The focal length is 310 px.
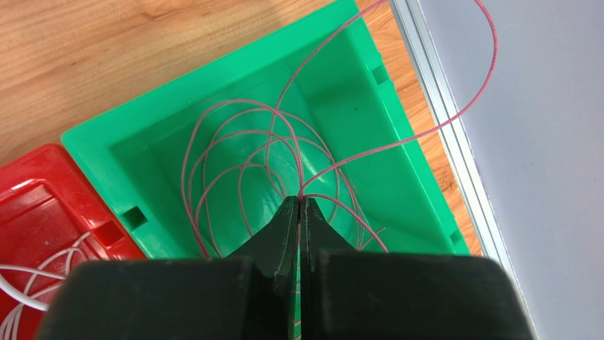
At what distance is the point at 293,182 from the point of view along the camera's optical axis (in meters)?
0.202

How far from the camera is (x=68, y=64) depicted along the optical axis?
162 mm

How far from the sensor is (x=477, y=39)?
0.250m

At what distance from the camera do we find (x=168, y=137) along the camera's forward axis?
0.174m

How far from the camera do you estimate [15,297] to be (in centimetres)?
15.1

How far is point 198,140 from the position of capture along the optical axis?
0.593ft

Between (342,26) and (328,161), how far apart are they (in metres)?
0.097

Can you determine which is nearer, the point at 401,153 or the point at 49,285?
the point at 401,153

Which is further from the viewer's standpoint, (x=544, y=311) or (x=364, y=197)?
(x=544, y=311)

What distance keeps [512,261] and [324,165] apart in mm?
275

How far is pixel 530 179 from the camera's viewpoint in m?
0.268

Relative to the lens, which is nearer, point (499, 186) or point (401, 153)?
point (401, 153)

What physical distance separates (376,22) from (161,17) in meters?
0.142

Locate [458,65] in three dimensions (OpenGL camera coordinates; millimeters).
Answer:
(147, 95, -277)

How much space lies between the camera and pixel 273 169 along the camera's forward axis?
0.646ft

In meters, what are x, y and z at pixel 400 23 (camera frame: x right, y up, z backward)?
(0.087, 0.123, -0.255)

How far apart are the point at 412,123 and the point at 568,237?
177mm

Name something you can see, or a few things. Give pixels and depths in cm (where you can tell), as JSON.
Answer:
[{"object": "red bin", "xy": [49, 205], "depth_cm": 15.8}, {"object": "pink cable", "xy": [300, 185]}, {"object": "outer green bin", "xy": [411, 198], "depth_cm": 15.2}]
